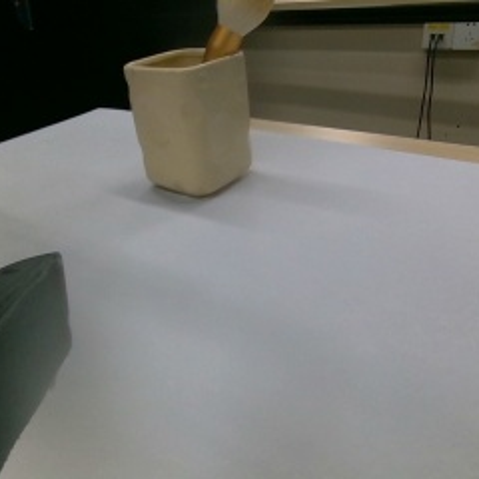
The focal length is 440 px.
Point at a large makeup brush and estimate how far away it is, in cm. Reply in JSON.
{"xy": [226, 42], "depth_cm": 34.6}
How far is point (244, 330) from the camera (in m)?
0.234
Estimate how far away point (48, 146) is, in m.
0.546
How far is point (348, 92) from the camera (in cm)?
152.7
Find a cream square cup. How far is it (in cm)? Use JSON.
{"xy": [188, 94], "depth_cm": 32.5}
